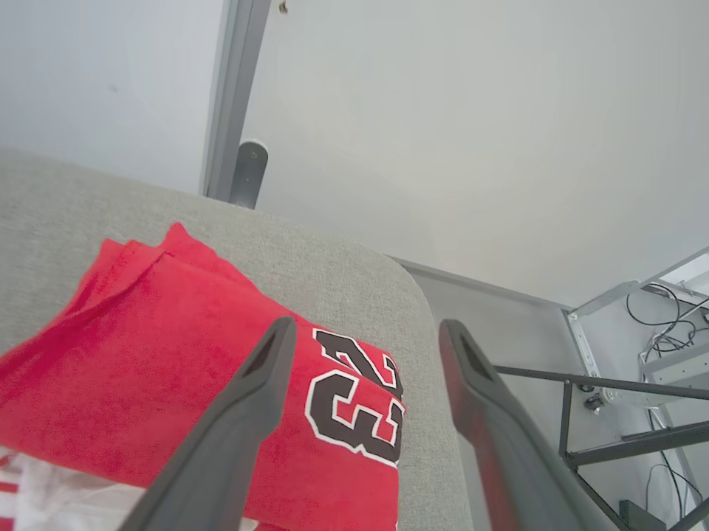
[request] Which is nearest the camera out of the grey upright post at <234, 96> and the garment at <171, 353>? Use a full sentence.
[reply] Of the grey upright post at <234, 96> and the garment at <171, 353>, the camera is closer to the garment.
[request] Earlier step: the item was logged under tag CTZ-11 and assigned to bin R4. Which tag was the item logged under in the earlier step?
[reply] The item was logged under tag CTZ-11.
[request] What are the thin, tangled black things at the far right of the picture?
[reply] Cables
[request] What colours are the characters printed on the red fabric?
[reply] Black with white outlines
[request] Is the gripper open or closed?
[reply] Open
